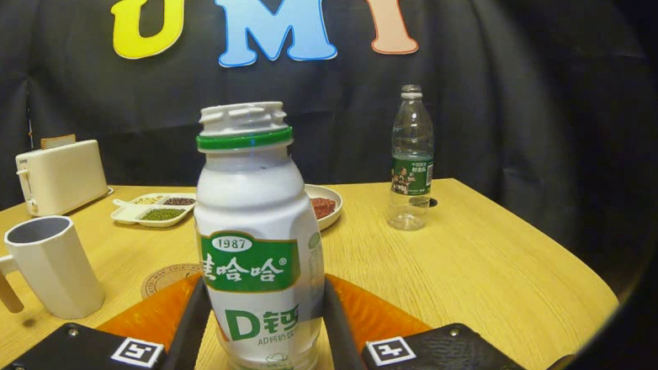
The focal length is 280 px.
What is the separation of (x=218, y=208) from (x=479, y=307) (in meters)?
0.24

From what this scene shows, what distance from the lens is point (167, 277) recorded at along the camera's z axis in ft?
0.82

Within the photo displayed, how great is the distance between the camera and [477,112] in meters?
0.74

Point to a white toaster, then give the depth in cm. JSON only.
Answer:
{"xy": [61, 177], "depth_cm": 39.9}

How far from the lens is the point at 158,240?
34.7cm

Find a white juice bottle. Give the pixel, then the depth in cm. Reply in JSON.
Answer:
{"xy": [258, 252], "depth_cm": 9.4}

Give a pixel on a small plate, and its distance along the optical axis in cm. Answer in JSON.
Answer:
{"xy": [327, 206], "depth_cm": 44.2}

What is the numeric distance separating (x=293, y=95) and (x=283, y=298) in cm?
75.8

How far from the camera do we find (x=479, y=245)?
0.32 meters

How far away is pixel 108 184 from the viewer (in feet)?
2.54

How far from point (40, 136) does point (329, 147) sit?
121.8 cm

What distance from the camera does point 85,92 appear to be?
0.66 meters

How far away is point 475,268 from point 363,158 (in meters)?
0.62

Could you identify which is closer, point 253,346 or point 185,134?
point 253,346

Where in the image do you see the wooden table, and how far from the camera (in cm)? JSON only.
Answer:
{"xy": [480, 277], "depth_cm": 24.7}

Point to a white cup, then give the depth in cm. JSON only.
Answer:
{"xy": [55, 266], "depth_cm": 13.1}

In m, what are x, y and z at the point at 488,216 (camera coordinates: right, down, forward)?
(0.271, 0.062, 0.406)

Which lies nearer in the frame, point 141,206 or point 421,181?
point 421,181

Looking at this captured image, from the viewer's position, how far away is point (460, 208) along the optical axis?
462mm

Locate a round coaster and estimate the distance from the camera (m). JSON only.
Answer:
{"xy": [166, 277], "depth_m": 0.251}

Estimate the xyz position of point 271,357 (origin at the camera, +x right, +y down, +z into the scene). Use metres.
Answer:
(-0.022, 0.097, 0.108)

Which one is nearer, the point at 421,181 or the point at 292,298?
the point at 292,298

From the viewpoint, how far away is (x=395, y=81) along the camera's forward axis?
0.79 metres
